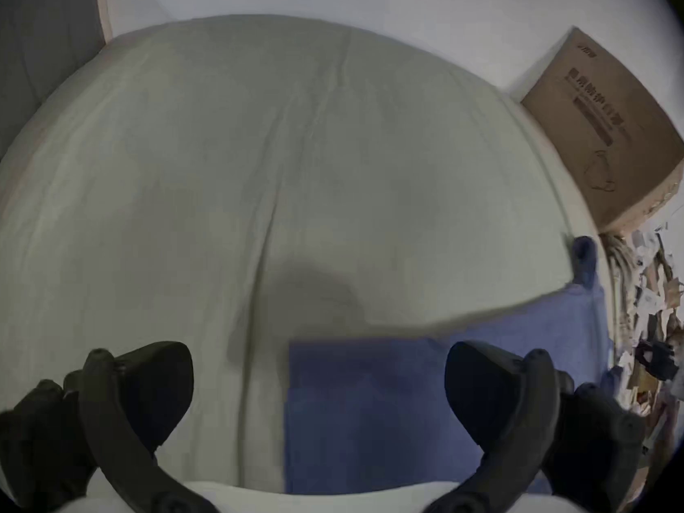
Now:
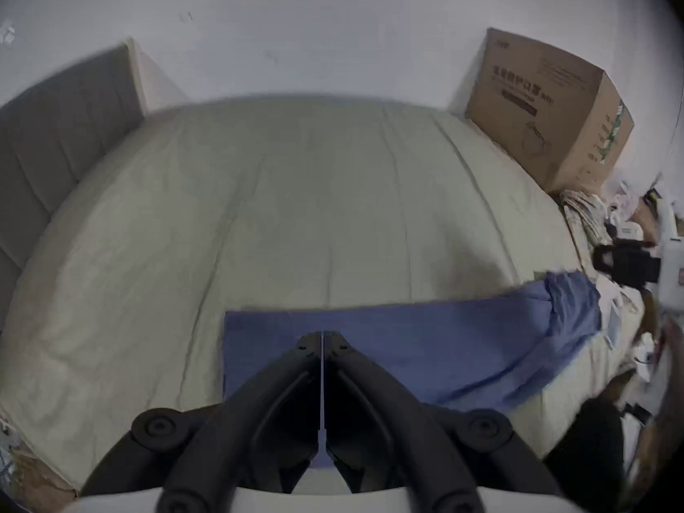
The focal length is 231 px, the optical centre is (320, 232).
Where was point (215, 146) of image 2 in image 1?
[189, 93]
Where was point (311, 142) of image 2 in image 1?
[383, 110]
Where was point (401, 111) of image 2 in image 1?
[471, 84]
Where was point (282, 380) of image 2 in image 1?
on the gripper
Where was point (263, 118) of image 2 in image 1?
[284, 47]
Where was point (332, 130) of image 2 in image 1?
[407, 92]
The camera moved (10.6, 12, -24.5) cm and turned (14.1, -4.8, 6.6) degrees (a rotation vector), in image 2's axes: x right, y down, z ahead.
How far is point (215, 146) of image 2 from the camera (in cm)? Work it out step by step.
Match in image 1: (189, 93)
Lens distortion: too large to triangulate
Estimated depth ≈ 49.6 cm
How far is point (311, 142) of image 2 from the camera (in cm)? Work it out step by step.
Match in image 1: (383, 110)
Lens distortion: too large to triangulate
Estimated depth ≈ 51.9 cm
